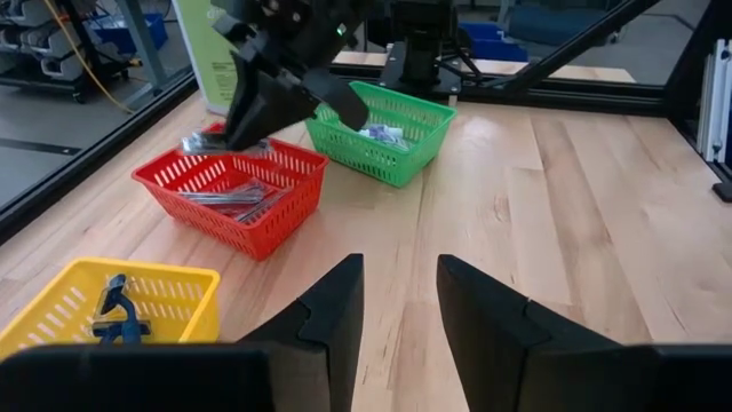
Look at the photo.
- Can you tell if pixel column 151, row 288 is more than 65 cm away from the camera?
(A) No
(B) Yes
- (A) No
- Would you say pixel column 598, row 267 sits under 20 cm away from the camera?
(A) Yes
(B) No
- (B) No
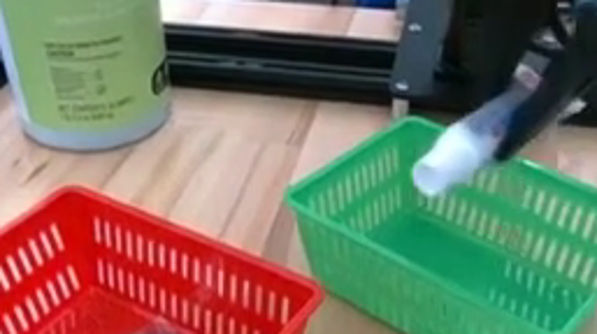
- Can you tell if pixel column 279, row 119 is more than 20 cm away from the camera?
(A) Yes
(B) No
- (A) Yes
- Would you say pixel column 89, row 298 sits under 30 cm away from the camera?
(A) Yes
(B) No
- (B) No
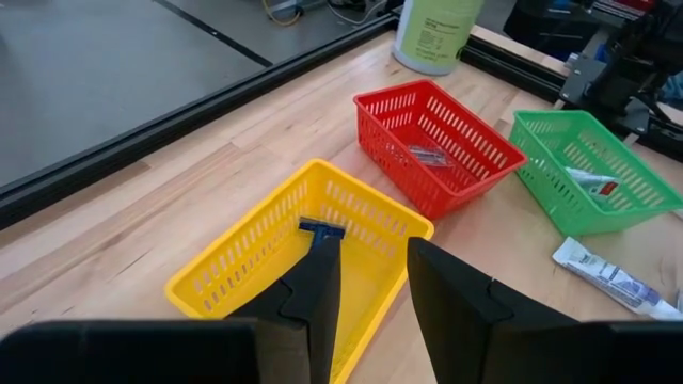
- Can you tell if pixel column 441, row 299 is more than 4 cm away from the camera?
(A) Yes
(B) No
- (A) Yes
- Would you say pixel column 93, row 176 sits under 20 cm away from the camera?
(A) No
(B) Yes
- (A) No
